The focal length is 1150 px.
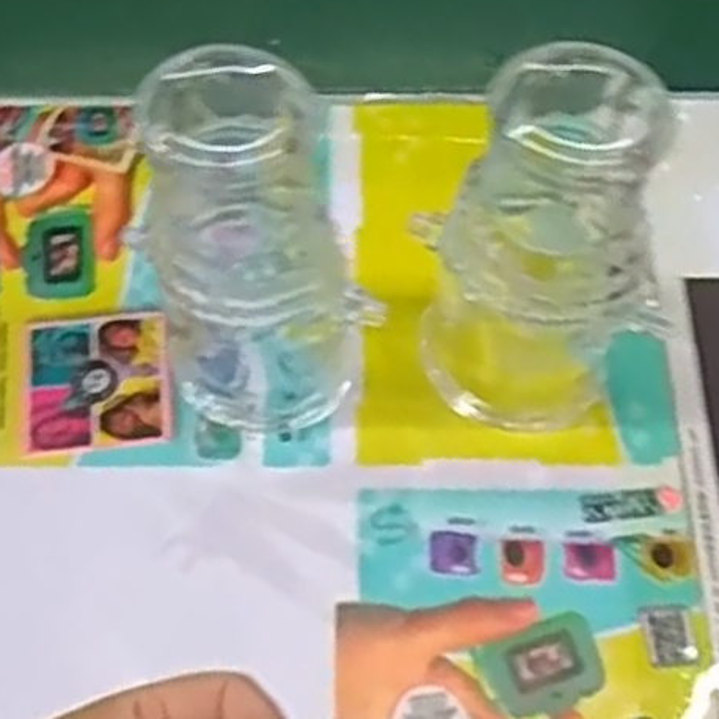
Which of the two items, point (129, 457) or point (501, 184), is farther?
point (129, 457)

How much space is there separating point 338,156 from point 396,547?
19.0 cm

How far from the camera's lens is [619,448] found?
48.0 centimetres

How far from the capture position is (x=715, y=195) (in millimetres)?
522

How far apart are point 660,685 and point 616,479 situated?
81 millimetres

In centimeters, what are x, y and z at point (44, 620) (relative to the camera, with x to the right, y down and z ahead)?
(-12.1, 10.0, 44.9)

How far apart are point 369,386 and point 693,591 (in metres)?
0.151

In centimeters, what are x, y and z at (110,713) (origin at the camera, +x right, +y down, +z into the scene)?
(-7.4, 10.5, 35.0)

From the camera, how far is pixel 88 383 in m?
0.487

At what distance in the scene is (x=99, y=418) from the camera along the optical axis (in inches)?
18.96

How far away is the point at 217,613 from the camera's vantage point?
17.72 inches

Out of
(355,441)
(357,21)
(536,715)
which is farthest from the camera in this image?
(357,21)

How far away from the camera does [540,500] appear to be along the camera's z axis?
470 mm

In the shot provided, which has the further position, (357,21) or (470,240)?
(357,21)

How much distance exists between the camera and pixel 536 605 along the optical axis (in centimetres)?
45.2

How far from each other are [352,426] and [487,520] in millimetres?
67

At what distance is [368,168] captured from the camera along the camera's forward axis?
0.536 meters

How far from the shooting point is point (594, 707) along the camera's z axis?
17.18 inches

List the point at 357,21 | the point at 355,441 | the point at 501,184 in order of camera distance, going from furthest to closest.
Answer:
the point at 357,21 > the point at 355,441 > the point at 501,184

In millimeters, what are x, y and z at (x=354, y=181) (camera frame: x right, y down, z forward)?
(-3, -85, 540)

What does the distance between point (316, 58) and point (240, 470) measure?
2.057 feet

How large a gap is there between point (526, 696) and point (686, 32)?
73.5 cm
